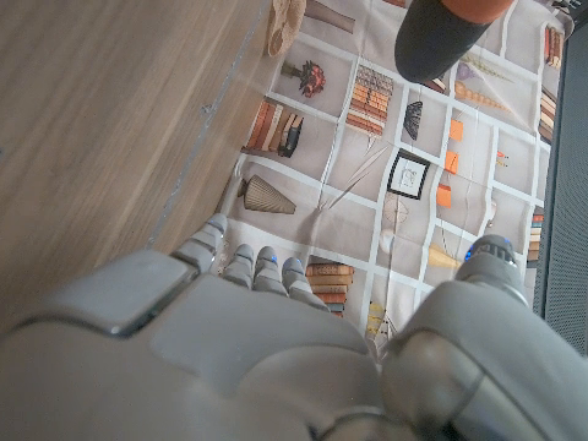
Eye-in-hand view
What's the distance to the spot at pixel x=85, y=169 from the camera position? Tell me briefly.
Maybe 16.9 cm.

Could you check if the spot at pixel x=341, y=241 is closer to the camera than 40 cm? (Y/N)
N.

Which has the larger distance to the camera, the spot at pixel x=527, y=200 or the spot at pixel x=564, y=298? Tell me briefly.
The spot at pixel x=564, y=298 sits farther back.

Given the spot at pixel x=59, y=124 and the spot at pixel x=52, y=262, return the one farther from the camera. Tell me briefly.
The spot at pixel x=52, y=262.

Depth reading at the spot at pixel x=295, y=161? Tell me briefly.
The depth is 64.7 cm.

